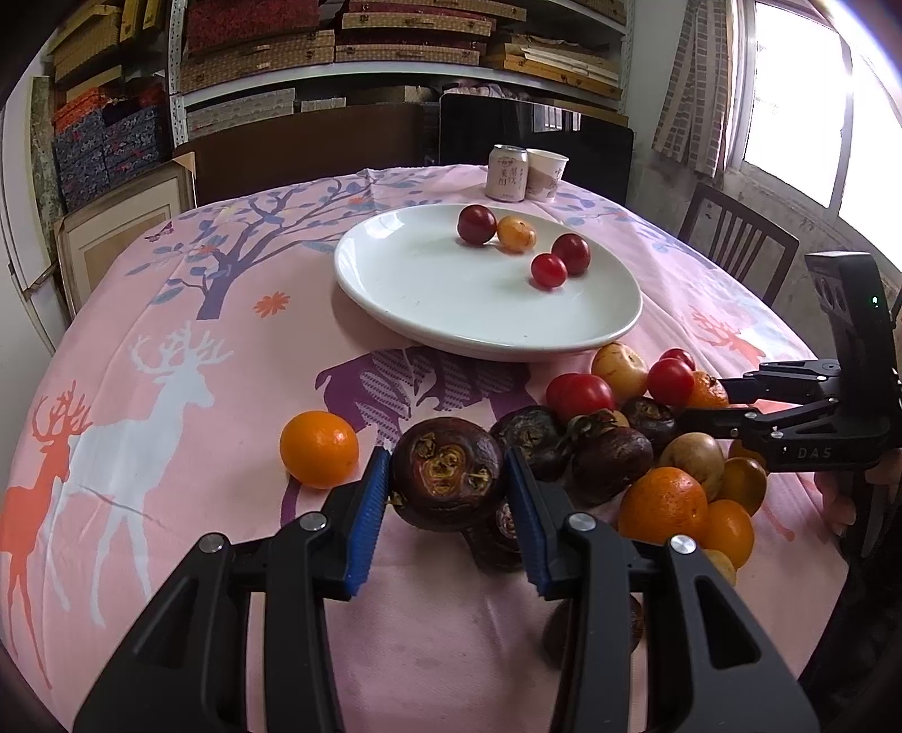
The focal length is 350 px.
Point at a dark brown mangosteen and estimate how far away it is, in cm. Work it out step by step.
Location: (446, 462)
Edge pixels: (392, 476), (499, 471)
Span in pixels = sqrt((499 - 392)**2 + (476 - 471)**2) = 107 px
True span ~ 3.5 cm
Depth = focal length * true span / span in pixels = 350 * 3.5 / 107 = 11.4 cm
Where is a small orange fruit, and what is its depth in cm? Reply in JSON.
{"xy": [317, 446], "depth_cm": 14.1}
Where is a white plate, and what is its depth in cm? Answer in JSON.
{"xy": [452, 296], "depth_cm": 26.9}
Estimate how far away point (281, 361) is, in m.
0.216
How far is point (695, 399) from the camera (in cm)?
17.3
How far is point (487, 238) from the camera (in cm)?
33.5
